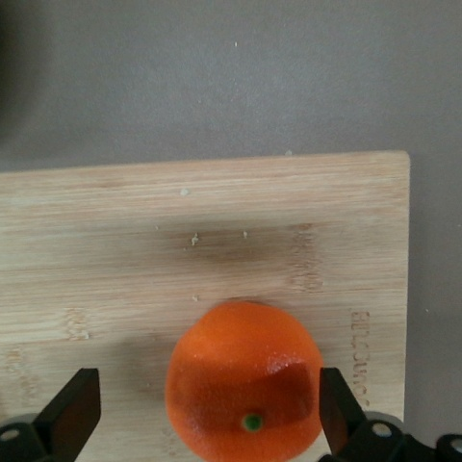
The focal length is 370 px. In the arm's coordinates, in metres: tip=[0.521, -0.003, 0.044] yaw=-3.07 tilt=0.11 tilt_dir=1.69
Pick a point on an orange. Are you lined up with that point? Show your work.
Orange: at (243, 384)
Spot straight below the gripper: (210, 376)
Offset right in the picture ~ 0.014 m
Offset up in the picture ~ 0.005 m (measured parallel to the ground, though from here the point appears below the landing spot)
Picture right, in the arm's axes = (cos(yaw), sin(yaw)) = (cos(-3.07), sin(-3.07)) = (-0.997, -0.072)
Picture up, in the arm's axes = (-sin(yaw), cos(yaw)) = (0.072, -0.997)
Move = offset right * picture right + offset up * picture up = 0.014 * (-0.997, -0.072) + 0.005 * (0.072, -0.997) = (-0.014, -0.006) m
Goal = tip + move = (0.521, -0.003) + (-0.014, -0.006) = (0.507, -0.009) m
Length of the move = sqrt((-0.014)**2 + (-0.006)**2) = 0.015 m
Lined up (within 0.02 m)? 0.015 < 0.02, so yes
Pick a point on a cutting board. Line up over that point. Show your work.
Cutting board: at (94, 264)
Spot straight below the gripper: (210, 376)
Offset right in the picture ~ -0.060 m
Offset up in the picture ~ 0.041 m
Picture right, in the arm's axes = (cos(yaw), sin(yaw)) = (cos(-3.07), sin(-3.07)) = (-0.997, -0.072)
Picture up, in the arm's axes = (-sin(yaw), cos(yaw)) = (0.072, -0.997)
Move = offset right * picture right + offset up * picture up = -0.060 * (-0.997, -0.072) + 0.041 * (0.072, -0.997) = (0.063, -0.037) m
Goal = tip + move = (0.521, -0.003) + (0.063, -0.037) = (0.584, -0.040) m
Length of the move = sqrt(0.063**2 + (-0.037)**2) = 0.073 m
Lined up already (within 0.02 m)? 0.073 >= 0.02, so no
